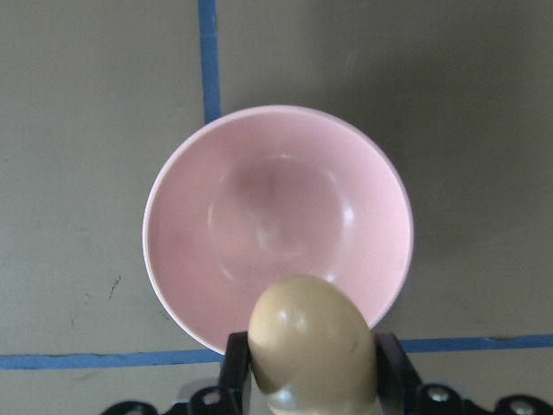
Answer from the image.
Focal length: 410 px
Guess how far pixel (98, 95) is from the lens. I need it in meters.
0.242 m
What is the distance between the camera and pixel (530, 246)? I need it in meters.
0.264 m
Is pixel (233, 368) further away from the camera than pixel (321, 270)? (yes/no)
no
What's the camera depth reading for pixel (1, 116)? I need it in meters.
0.243 m
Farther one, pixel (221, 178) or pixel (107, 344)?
pixel (107, 344)
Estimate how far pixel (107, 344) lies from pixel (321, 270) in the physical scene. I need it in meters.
0.150 m
